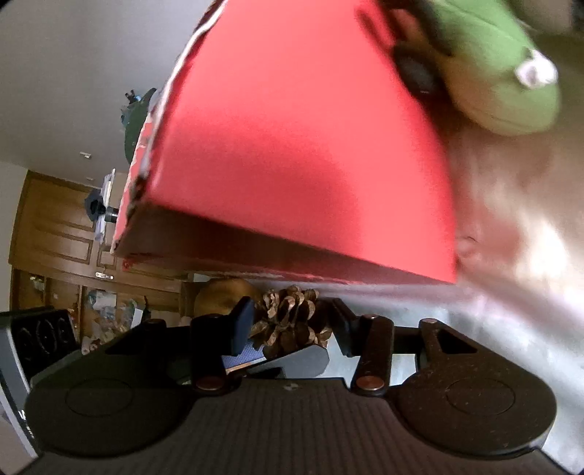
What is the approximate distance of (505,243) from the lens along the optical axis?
0.100 m

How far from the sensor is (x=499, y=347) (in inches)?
3.59

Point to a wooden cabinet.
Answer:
(54,238)

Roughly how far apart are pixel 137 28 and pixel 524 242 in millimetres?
909

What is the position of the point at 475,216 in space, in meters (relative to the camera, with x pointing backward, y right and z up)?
(-0.116, 0.093, 0.010)

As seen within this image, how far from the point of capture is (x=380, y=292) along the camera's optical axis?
0.153 meters

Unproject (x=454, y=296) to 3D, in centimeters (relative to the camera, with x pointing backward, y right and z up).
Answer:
(-11.7, 8.1, -3.0)

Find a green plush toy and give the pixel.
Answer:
(489, 61)

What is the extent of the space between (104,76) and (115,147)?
25.50 inches

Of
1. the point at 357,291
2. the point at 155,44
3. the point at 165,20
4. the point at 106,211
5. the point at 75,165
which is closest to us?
the point at 357,291

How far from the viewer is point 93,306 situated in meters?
2.076

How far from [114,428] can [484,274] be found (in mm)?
148

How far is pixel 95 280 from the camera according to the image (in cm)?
200.7

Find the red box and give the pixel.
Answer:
(292, 154)

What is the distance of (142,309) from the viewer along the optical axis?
209.4cm

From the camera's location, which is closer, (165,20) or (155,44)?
(165,20)

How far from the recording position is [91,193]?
109.6 cm

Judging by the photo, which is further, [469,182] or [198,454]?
[469,182]

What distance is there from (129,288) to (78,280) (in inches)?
20.87

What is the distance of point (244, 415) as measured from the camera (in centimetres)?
4.7
